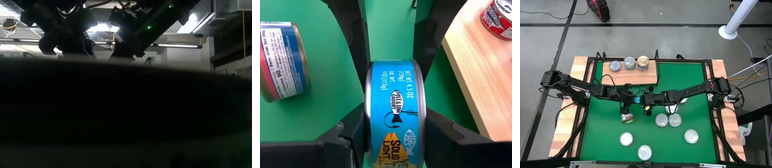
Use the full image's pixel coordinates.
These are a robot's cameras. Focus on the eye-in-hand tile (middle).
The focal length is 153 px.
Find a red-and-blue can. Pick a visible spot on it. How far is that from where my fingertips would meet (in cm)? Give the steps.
Where the fingertips would meet: at (390, 109), depth ≈ 10.9 cm
Red-and-blue can: at (275, 60), depth ≈ 13.2 cm
Ahead = object depth - fingertip depth = 13.2 - 10.9 = 2.3 cm
Right of the fingertips ≈ -9.9 cm
Down from the fingertips ≈ -3.8 cm
Distance = √(ahead² + right² + down²) = √(2.3² + (-9.9)² + (-3.8)²) = 10.9 cm
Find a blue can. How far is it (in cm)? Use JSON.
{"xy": [396, 112], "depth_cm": 8.5}
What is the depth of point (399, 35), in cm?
29.3
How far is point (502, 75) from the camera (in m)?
0.23
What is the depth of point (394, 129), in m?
0.08
